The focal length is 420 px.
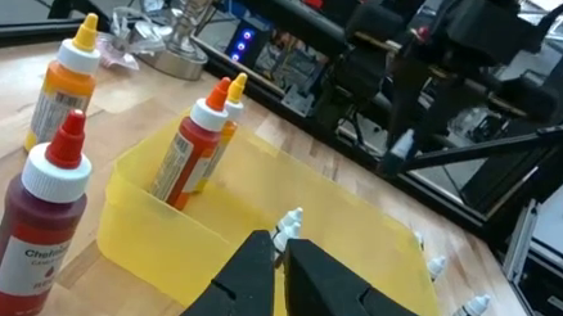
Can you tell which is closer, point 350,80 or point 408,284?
point 408,284

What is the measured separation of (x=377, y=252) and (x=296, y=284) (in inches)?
14.02

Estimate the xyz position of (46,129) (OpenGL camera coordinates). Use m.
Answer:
(-0.184, 0.023, -0.311)

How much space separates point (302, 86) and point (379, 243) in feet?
1.826

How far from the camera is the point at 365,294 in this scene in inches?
2.84

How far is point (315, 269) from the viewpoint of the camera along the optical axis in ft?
0.270

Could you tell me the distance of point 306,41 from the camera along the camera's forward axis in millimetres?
1021

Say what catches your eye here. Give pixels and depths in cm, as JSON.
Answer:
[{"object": "dark red bottle", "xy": [36, 231], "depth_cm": 18.2}]

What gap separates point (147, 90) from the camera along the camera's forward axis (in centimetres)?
57.0

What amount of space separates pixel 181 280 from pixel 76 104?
0.518 feet

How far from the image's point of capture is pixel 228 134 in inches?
15.10

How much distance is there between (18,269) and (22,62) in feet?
1.089

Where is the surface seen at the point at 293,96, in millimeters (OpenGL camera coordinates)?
(23, 125, -872)

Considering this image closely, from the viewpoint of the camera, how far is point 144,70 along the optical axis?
0.624m

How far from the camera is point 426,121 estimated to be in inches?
15.15

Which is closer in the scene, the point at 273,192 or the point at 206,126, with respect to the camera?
the point at 206,126

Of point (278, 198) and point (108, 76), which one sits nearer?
point (278, 198)

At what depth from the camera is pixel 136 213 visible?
262 mm
